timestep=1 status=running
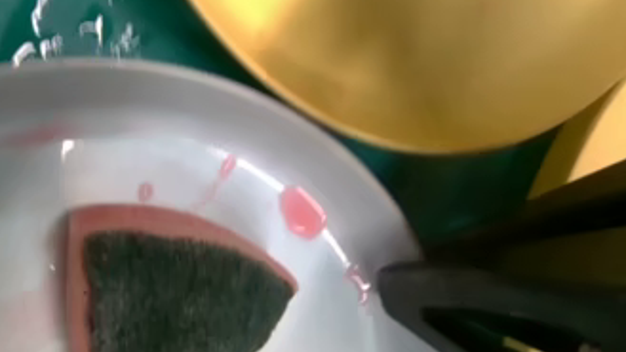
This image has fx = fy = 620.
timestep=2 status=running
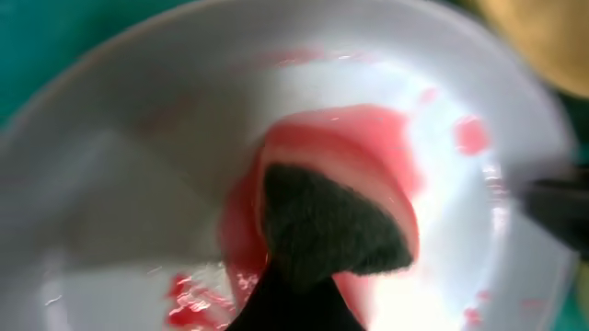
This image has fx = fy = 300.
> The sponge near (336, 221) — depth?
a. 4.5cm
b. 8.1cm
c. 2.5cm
b
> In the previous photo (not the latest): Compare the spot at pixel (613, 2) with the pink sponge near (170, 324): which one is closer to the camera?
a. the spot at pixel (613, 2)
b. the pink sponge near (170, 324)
b
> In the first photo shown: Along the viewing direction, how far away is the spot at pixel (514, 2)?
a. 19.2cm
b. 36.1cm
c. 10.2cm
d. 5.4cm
a
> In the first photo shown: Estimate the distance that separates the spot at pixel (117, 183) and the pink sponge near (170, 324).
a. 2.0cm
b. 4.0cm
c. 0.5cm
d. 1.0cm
b
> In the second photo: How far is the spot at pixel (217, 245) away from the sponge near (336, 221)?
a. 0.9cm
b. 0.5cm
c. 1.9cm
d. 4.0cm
d
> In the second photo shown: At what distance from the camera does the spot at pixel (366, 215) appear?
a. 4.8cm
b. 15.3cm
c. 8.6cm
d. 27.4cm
c
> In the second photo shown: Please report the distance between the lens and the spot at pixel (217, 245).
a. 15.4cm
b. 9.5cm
b
